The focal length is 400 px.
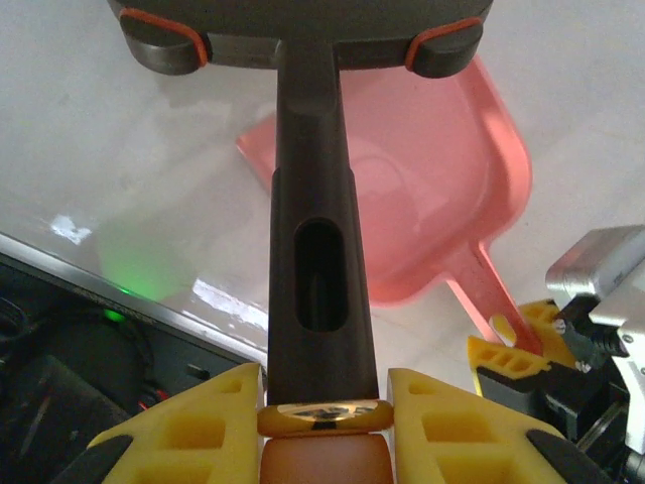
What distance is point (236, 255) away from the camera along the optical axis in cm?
22.4

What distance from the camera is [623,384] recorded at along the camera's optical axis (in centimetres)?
17.5

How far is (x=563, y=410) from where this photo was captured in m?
0.179

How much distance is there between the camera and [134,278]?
211mm

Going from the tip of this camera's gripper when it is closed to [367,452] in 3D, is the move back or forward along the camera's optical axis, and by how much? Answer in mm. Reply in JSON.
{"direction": "back", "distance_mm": 21}

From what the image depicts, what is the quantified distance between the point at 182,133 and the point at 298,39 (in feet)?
0.334

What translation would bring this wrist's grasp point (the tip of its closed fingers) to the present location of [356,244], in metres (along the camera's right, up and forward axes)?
(0.006, 0.034, 0.001)

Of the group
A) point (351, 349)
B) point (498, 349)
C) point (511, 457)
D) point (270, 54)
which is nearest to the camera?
point (511, 457)

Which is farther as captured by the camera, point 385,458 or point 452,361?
point 452,361

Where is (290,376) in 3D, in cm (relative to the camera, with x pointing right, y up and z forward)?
(-0.7, -2.7, 8.0)

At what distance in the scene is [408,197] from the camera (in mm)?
246

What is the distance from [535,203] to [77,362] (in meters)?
0.287

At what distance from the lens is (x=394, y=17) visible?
0.411 feet

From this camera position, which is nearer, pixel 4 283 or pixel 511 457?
pixel 511 457

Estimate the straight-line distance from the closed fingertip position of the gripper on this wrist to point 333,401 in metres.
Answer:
0.016

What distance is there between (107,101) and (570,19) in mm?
277

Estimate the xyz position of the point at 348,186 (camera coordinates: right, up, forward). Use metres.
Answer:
(0.006, 0.014, 0.100)

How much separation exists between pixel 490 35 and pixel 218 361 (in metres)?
0.253

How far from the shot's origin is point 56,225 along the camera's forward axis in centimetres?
19.4

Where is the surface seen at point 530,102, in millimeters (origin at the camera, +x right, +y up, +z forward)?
(135, 90, 255)

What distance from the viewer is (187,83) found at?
0.195m

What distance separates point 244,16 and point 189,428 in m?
0.113

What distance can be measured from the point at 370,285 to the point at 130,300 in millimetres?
139

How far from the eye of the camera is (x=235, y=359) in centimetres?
23.9

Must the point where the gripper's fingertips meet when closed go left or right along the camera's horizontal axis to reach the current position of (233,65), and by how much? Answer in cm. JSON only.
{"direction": "left", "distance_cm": 3.1}

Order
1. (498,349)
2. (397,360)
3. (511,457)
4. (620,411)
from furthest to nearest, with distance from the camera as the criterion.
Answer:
(397,360) → (498,349) → (620,411) → (511,457)

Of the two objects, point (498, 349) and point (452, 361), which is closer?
point (498, 349)
